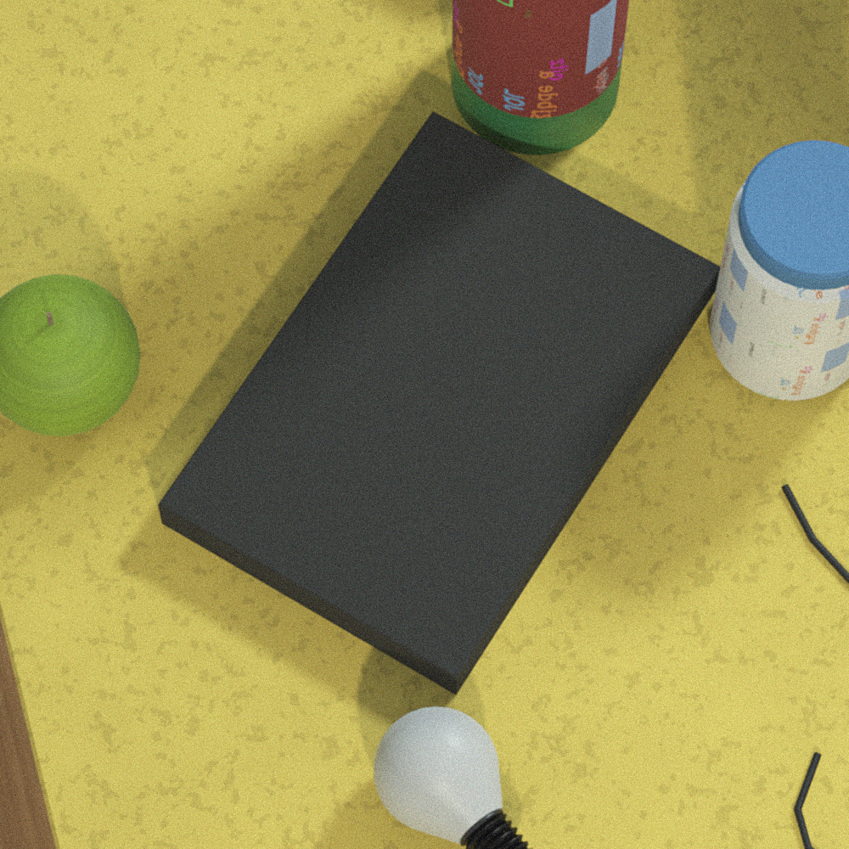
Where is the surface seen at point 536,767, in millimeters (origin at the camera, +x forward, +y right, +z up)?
(1531, 53, -164)

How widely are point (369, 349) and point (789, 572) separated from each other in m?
0.234

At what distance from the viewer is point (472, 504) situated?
1555 millimetres

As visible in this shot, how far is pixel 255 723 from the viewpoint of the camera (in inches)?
60.60

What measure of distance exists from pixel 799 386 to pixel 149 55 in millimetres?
387

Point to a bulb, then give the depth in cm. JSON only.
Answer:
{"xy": [444, 779], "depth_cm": 147.1}

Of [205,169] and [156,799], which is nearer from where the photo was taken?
[156,799]

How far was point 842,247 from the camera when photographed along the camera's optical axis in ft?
4.876

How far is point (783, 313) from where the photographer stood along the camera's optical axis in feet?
4.969

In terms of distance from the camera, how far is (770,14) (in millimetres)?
1696

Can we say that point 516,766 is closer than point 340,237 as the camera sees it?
Yes

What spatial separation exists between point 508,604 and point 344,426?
0.393ft

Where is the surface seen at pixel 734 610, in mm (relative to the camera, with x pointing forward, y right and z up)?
(1562, 151, -91)

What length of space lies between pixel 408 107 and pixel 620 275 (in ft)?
0.511

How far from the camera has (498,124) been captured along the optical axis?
1642 mm

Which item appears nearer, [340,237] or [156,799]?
[156,799]

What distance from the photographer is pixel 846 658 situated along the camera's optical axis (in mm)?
1553

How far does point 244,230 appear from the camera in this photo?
1645 mm
